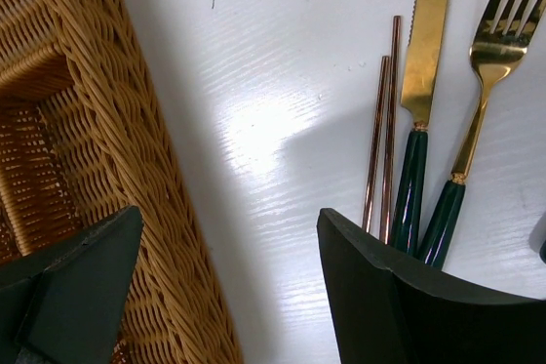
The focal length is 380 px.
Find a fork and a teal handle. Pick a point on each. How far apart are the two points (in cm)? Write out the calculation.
Fork: at (501, 42), depth ≈ 18.4 cm
Teal handle: at (436, 242), depth ≈ 20.6 cm
Offset in the image plane ≈ 10.3 cm
Depth offset = 20.6 − 18.4 = 2.2 cm
Straight-line distance = √(offset in the image plane² + depth offset²) = √(10.3² + 2.2²) = 10.5 cm
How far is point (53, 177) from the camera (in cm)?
27.9
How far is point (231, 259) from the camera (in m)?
0.26
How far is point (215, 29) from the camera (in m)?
0.24
